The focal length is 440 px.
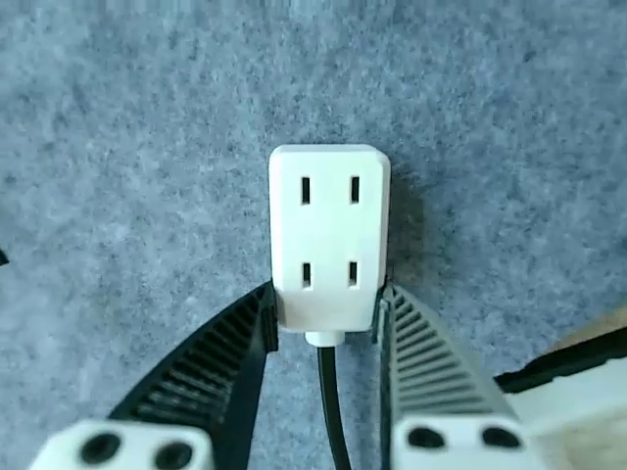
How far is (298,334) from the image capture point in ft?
0.475

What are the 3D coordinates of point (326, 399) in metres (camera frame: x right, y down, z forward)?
(0.004, 0.051, 0.139)

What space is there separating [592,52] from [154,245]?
0.431ft

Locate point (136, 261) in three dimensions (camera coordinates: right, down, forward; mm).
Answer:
(-58, 9, 145)

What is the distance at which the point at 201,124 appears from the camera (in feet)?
0.412

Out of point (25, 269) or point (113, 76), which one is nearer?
point (113, 76)

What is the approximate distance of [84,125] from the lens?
13.1 centimetres

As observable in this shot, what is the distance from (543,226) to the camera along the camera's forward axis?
0.396 feet

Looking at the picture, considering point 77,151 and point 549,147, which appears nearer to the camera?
point 549,147

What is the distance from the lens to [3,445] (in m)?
0.187

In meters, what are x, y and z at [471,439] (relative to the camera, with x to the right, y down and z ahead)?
(0.026, 0.034, 0.073)

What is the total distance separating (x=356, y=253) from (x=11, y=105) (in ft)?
0.368

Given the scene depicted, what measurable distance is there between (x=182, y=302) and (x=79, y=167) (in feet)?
0.172

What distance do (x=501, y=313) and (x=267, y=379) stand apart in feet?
0.259

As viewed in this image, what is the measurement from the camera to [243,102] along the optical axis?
12.2 cm

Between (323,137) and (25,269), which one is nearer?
(323,137)

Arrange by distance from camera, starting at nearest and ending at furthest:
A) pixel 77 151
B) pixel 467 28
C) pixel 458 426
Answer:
pixel 458 426 < pixel 467 28 < pixel 77 151

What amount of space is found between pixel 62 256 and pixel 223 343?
0.081 m

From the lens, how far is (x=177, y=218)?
13.7cm

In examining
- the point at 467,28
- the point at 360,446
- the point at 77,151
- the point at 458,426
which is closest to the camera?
the point at 458,426

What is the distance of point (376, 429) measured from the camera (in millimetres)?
152

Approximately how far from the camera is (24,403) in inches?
6.93

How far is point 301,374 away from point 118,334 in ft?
0.217
